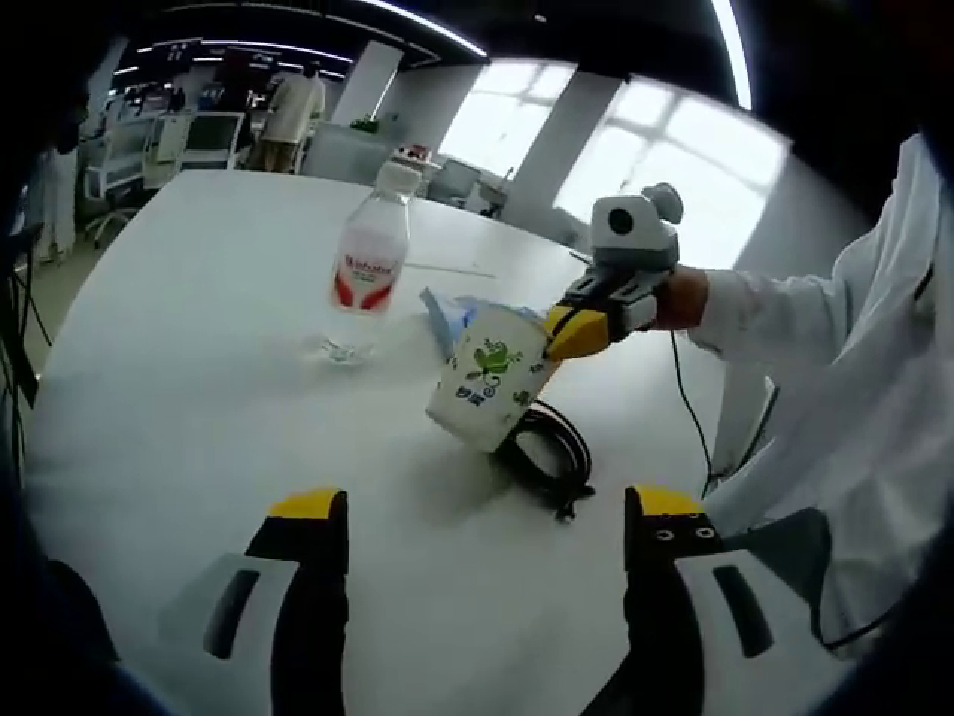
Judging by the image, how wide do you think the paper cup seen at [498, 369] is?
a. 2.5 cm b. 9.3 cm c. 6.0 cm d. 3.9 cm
c.
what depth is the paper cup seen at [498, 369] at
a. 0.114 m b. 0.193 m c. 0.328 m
b.
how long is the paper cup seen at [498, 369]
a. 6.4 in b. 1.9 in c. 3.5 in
c.
